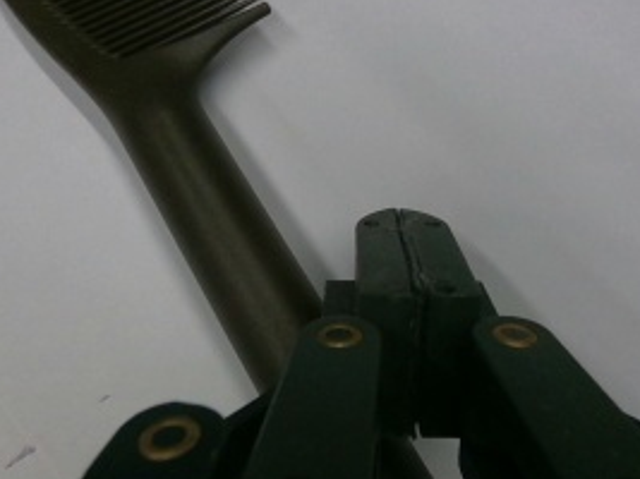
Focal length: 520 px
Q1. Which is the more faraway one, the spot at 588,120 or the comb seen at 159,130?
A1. the spot at 588,120

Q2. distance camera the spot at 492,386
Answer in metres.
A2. 0.065 m

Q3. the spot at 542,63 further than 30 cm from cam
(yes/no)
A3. no

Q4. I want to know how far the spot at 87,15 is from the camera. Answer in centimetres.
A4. 10.7 cm

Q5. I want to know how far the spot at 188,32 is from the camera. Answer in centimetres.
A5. 10.6 cm

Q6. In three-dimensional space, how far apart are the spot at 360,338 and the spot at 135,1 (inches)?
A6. 3.4 in

